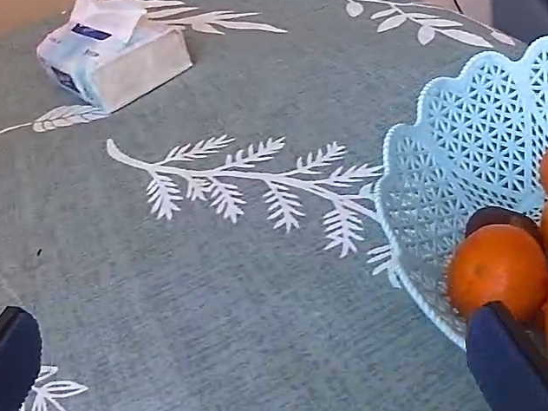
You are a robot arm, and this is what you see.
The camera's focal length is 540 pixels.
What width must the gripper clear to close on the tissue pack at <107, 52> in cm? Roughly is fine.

9 centimeters

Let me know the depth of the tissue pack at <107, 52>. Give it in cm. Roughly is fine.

40 centimeters

